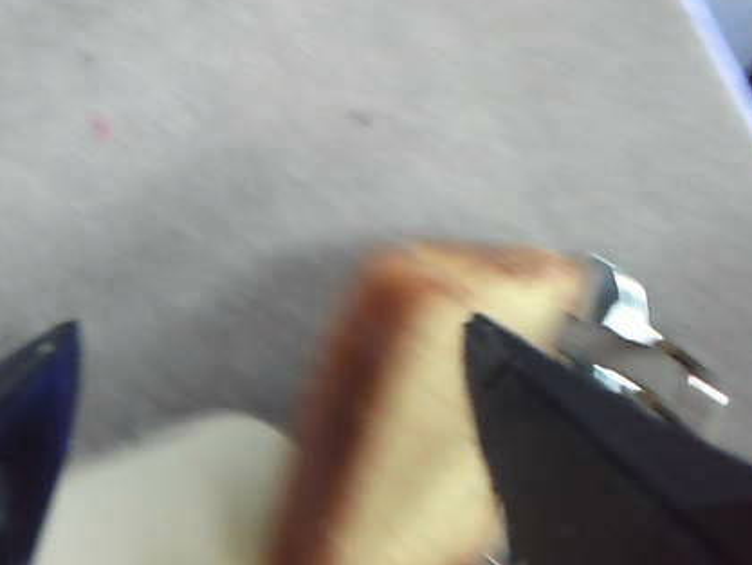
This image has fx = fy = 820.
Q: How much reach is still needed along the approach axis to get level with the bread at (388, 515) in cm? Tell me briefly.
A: 4.5 cm more.
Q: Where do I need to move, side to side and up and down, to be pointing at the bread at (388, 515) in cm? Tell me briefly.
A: Shift it 2.9 cm to the right and 7.7 cm down.
